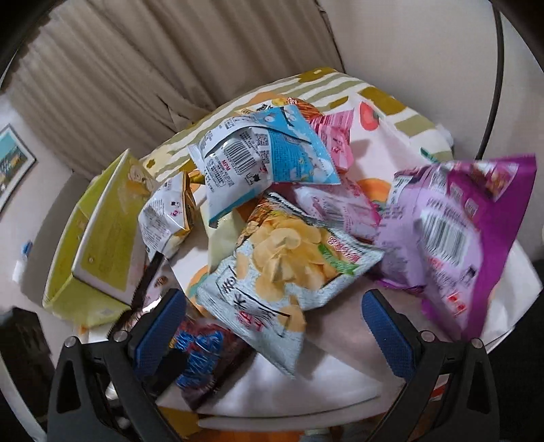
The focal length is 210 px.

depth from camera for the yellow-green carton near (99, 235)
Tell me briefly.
Estimated at 21.4 centimeters.
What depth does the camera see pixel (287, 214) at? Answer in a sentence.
It's roughly 15.7 centimeters from the lens.
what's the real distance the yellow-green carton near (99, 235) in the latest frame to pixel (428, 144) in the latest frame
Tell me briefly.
Looks like 72.7 centimeters.
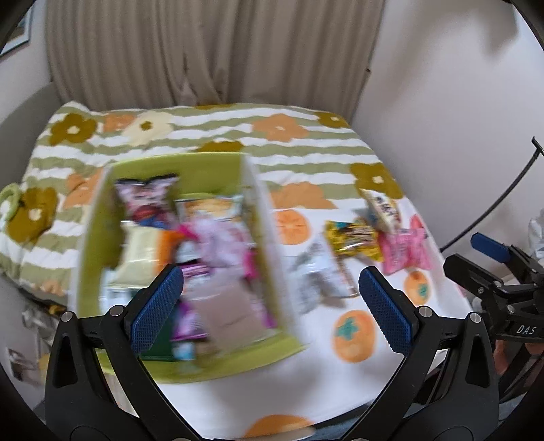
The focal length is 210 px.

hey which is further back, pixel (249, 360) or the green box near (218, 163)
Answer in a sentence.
The farther one is the green box near (218, 163).
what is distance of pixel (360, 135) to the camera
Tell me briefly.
Roughly 132.0 centimeters.
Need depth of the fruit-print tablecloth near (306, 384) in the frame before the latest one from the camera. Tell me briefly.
13.4 centimeters.
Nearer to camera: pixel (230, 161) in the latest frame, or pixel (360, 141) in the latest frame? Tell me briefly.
Should be pixel (230, 161) in the latest frame.
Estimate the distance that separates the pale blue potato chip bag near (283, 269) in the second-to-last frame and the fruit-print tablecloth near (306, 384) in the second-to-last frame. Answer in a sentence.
My estimate is 10.2 centimeters.
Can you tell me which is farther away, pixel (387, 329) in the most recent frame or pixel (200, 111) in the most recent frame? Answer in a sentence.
Pixel (200, 111) in the most recent frame sits farther back.
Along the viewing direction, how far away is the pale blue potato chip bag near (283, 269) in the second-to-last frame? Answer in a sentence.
I'd estimate 13.0 centimeters.
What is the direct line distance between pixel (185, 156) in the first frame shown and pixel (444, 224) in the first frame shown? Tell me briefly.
Roughly 109.9 centimeters in a straight line.
